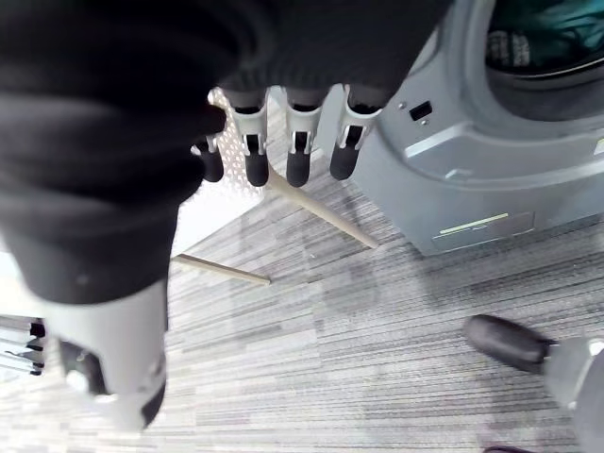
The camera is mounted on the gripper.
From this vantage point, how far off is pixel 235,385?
33.4 in
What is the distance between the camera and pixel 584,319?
18.6 in
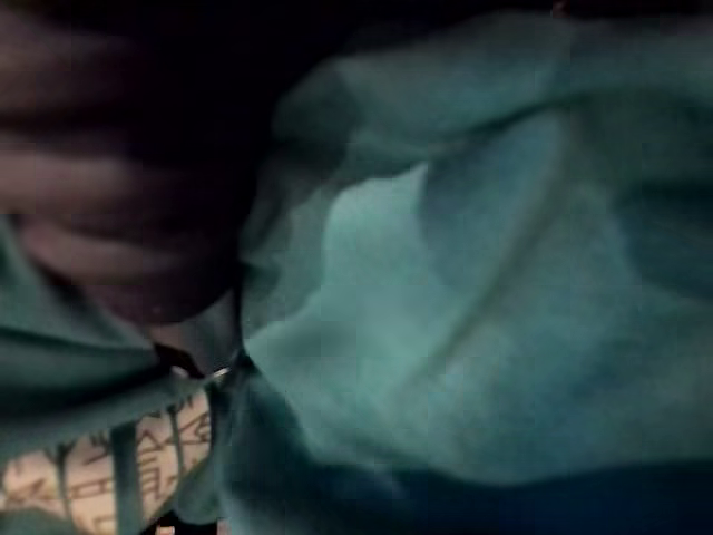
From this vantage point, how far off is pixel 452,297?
2.6 in
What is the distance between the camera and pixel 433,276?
2.6 in
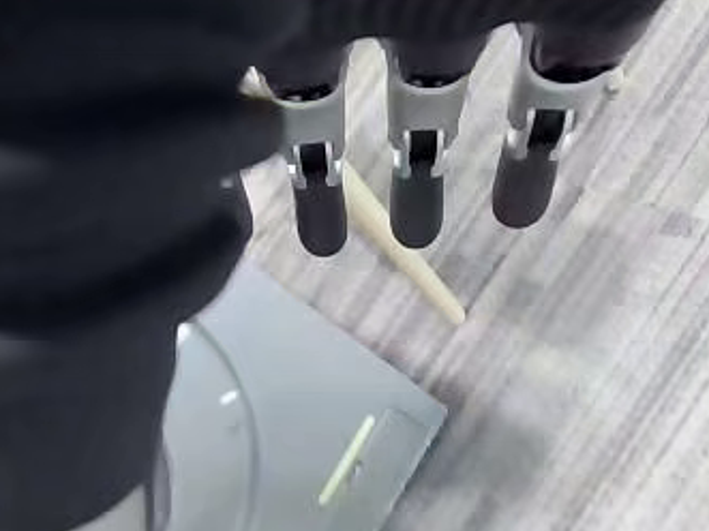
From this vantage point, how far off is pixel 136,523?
2.8 in
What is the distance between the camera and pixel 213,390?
18.1 in
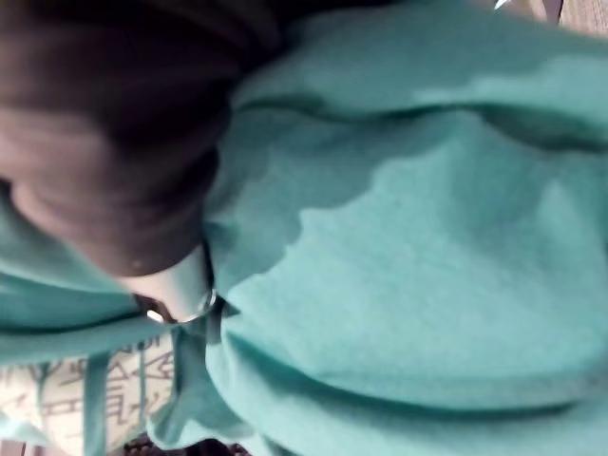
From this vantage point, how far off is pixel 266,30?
2.1 in
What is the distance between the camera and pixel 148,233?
2.5 in
